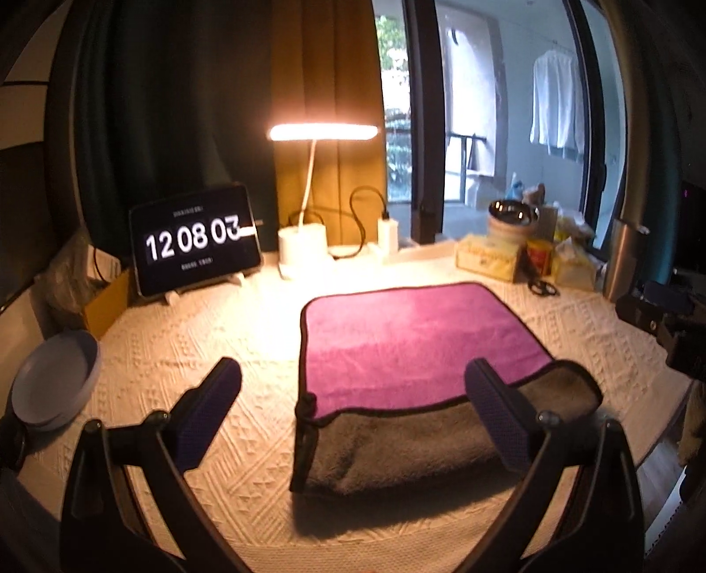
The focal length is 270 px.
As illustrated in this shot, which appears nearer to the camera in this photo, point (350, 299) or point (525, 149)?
point (350, 299)

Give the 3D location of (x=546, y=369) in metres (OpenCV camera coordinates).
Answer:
(0.209, 0.090, 0.223)

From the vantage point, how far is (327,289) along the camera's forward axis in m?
0.441

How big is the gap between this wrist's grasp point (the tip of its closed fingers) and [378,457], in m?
0.106

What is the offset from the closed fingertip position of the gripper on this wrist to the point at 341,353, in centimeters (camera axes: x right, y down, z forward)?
(-1.0, 4.3, 17.1)

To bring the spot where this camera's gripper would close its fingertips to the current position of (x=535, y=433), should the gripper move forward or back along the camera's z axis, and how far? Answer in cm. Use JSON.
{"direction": "back", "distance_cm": 7.4}

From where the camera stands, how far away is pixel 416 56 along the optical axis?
0.491 m

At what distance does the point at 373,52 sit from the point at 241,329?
525mm

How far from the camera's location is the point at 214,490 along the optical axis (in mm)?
148

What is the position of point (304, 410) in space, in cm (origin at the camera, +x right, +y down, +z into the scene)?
(-4.1, 11.4, 22.3)

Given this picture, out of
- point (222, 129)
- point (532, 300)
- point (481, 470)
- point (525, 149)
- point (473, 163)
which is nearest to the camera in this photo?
point (481, 470)

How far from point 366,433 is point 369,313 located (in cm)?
19.4

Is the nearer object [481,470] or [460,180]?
[481,470]

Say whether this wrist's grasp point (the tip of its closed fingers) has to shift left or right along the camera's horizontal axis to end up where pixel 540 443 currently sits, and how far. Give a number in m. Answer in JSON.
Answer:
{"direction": "right", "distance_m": 0.057}

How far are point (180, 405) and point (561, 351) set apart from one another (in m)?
0.386

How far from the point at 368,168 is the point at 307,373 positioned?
1.331 ft

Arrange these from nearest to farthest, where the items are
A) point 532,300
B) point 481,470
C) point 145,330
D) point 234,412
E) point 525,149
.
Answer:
point 481,470 < point 234,412 < point 145,330 < point 532,300 < point 525,149

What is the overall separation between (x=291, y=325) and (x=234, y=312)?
10.2 cm

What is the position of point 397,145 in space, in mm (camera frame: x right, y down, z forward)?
(431, -1263, 2190)

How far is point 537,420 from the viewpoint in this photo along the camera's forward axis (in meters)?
0.061

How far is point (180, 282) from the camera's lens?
0.422 metres

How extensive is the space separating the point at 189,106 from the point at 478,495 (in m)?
0.678

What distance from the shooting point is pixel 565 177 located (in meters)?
1.456

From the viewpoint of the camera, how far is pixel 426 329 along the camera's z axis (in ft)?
1.086

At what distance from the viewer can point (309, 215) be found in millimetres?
536

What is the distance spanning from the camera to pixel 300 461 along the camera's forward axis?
0.166 meters

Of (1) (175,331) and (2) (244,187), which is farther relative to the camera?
(2) (244,187)
